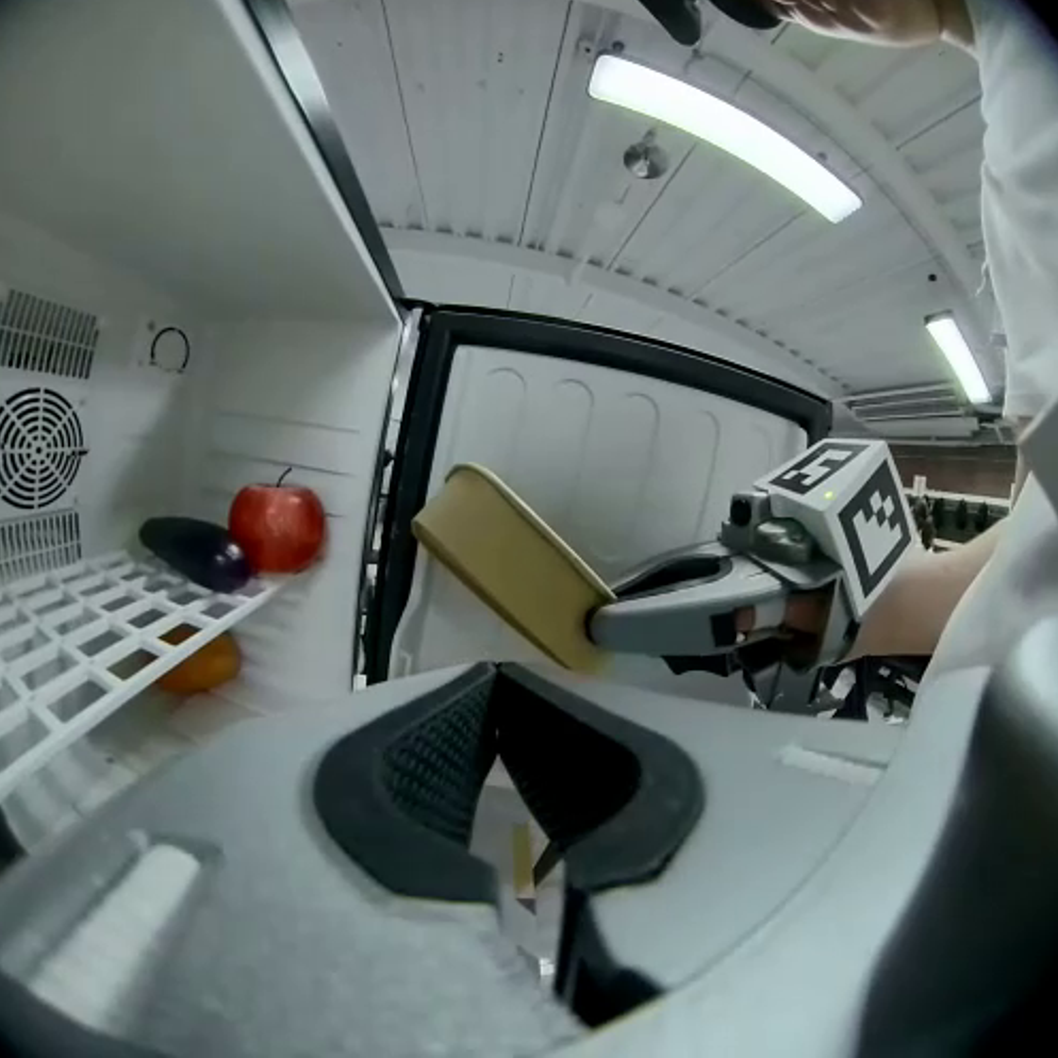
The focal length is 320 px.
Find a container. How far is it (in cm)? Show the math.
Position in the image: (507, 567)
Endpoints: (436, 493), (586, 623)
Size in the image = √((586 − 436)² + (623 − 493)²) = 198 px
Physical size ≈ 11.1 cm
Distance from the camera = focal length × physical size / size in the image = 320 × 11.1 / 198 = 17.9 cm
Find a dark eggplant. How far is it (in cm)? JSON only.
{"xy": [201, 550], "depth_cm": 17.3}
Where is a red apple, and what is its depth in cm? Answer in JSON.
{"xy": [279, 526], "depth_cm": 21.4}
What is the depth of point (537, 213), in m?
1.749
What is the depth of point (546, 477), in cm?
27.4
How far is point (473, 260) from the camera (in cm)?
219.3
